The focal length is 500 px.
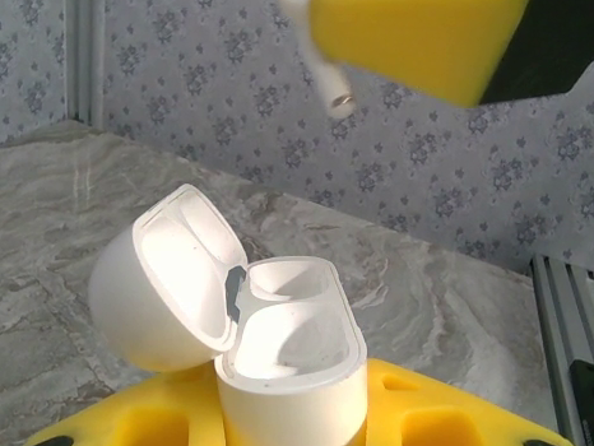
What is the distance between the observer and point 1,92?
657 millimetres

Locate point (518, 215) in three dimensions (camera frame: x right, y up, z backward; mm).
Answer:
(303, 10, -689)

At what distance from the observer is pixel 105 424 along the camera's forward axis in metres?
0.07

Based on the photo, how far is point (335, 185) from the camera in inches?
29.58

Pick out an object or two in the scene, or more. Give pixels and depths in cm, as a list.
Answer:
- open case (289, 405): 6.2 cm

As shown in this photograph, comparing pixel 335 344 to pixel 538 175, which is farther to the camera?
pixel 538 175

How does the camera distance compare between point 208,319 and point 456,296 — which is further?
point 456,296

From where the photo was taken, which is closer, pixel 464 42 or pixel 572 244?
pixel 464 42

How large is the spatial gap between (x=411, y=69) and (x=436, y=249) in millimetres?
584

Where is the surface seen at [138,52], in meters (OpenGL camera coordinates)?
(-0.244, 0.261, -0.751)

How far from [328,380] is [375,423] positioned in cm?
1.3

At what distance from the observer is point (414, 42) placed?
3.62 inches

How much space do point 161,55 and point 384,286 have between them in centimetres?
47.7

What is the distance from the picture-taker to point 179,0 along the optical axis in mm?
695

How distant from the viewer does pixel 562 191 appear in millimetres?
656

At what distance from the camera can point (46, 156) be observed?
0.65 meters

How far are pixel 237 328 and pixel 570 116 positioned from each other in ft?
2.16

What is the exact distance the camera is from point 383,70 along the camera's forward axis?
101 millimetres
